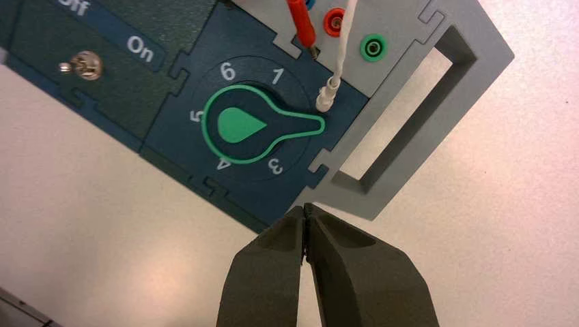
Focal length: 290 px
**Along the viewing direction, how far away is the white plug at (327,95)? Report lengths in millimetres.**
About 144 millimetres.

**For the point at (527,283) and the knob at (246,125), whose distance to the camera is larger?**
The point at (527,283).

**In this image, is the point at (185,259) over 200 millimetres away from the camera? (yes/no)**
Yes.

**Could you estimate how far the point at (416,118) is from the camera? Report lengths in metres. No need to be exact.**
About 0.17 metres.

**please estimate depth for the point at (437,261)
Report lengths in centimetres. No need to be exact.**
About 27 centimetres.

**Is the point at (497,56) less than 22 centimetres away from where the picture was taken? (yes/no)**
Yes.

